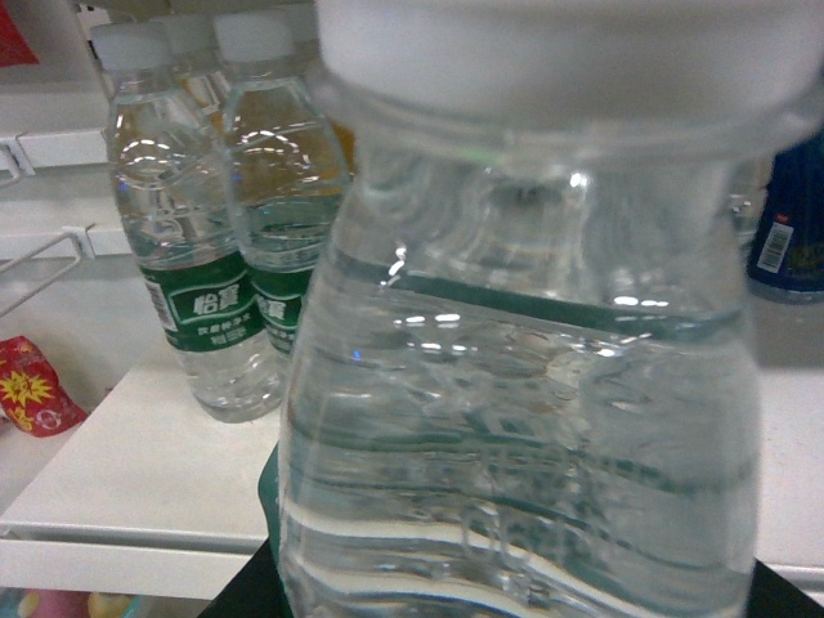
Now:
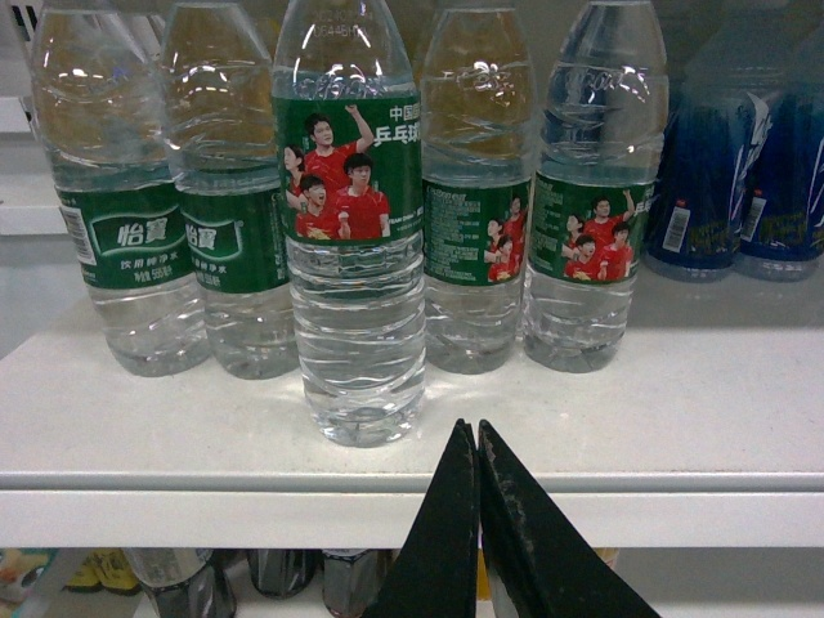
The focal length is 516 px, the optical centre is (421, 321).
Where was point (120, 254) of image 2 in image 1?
[197, 322]
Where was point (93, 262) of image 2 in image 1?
[174, 328]
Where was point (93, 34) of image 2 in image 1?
[159, 121]
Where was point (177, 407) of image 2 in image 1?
[256, 459]
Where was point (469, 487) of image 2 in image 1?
on the gripper
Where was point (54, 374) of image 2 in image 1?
[148, 416]
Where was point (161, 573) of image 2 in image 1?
hidden
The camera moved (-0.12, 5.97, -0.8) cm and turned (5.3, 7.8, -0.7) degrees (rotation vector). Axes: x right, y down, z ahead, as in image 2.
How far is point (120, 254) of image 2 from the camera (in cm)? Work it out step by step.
Same point in image 1: (197, 322)
Lens distortion: small
Corrected for the turn = (197, 322) rotated by (-5.3, -7.8, 0.7) degrees = (106, 368)
Disparity in y = 368 − 254 = 114 px
Pixels from centre = 368 − 321 = 47 px
Depth = (focal length × move down − pixels from centre × move ahead) / disparity = (516 × 5.97 − 47 × (-0.8)) / 114 = (3080.52 − (-37.6)) / 114 = 3118.12 / 114 = 27.4 cm
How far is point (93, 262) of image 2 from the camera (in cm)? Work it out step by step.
Same point in image 1: (174, 328)
Lens distortion: small
Corrected for the turn = (174, 328) rotated by (-5.3, -7.8, 0.7) degrees = (79, 375)
Disparity in y = 375 − 262 = 113 px
Pixels from centre = 375 − 321 = 54 px
Depth = (focal length × move down − pixels from centre × move ahead) / disparity = (516 × 5.97 − 54 × (-0.8)) / 113 = (3080.52 − (-43.2)) / 113 = 3123.72 / 113 = 27.6 cm
